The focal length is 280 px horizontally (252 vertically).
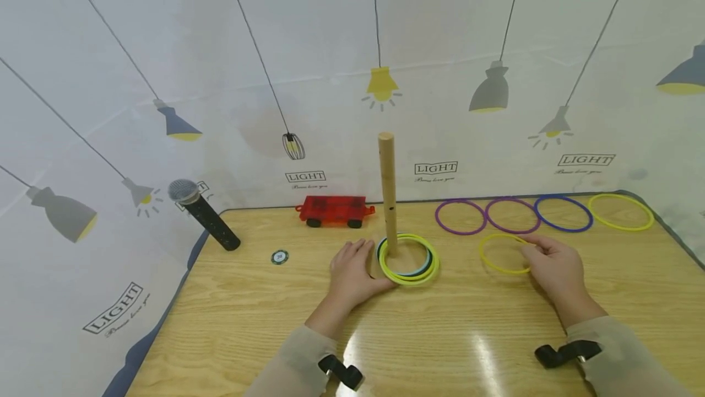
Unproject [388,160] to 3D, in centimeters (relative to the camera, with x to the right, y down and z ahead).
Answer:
(4.7, -5.5, 35.7)

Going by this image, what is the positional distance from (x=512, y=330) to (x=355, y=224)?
0.360 metres

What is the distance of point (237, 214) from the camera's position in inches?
28.98

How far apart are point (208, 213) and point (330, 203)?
26.5 cm

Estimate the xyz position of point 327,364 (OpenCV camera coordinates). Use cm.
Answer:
(-3.6, 27.0, 40.6)

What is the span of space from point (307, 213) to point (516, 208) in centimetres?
48.0

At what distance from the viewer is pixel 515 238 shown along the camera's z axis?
524 mm

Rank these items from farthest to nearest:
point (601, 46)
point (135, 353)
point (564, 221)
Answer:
point (564, 221) → point (135, 353) → point (601, 46)

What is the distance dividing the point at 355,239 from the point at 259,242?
0.764 ft

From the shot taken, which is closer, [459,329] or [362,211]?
[459,329]

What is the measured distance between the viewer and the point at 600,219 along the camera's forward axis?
0.580m

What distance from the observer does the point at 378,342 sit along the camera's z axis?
46.7cm

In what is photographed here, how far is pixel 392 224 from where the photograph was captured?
1.558ft

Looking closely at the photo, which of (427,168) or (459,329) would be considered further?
(427,168)

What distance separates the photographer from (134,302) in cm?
47.5

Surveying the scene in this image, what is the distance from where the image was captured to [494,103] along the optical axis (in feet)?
1.599

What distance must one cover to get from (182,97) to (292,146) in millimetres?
211

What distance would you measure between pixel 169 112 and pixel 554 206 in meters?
0.820

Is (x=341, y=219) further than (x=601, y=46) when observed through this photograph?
Yes

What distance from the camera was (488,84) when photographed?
0.464 meters

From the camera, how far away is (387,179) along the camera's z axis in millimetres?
386

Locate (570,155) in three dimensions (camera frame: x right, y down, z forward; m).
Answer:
(0.438, -0.096, 0.555)

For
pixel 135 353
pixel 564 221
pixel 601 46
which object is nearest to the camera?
pixel 601 46
